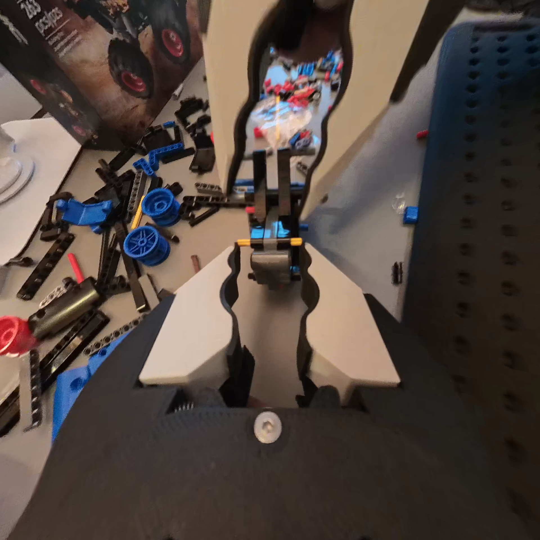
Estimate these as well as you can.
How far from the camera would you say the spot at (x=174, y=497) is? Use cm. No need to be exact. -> 4
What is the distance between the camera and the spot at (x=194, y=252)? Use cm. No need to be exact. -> 20
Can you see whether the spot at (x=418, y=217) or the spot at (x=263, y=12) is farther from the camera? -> spot at (x=418, y=217)
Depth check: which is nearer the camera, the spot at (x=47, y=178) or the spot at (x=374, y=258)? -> spot at (x=374, y=258)
